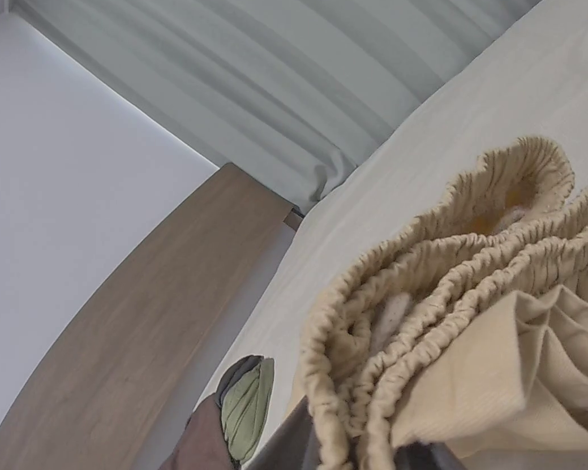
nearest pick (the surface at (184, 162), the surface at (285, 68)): the surface at (285, 68)
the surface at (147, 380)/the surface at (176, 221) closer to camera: the surface at (147, 380)
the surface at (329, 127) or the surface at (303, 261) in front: the surface at (303, 261)
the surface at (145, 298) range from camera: 97 cm
